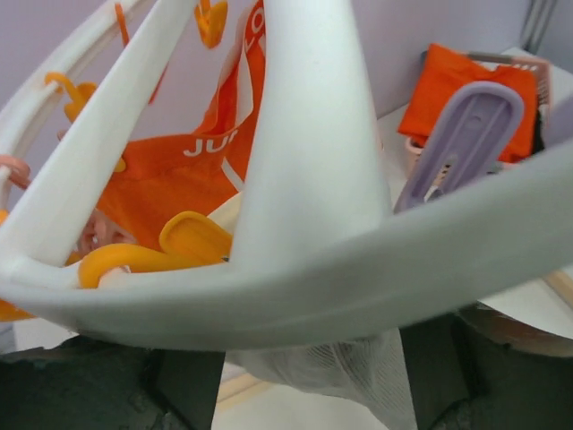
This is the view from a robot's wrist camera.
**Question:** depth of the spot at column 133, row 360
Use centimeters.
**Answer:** 7.0

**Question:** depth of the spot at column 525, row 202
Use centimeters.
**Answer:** 5.7

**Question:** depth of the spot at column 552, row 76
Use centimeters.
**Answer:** 75.7

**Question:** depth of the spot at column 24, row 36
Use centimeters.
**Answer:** 39.2

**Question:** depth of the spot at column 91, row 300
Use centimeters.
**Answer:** 8.0

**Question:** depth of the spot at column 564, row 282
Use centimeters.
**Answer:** 49.5

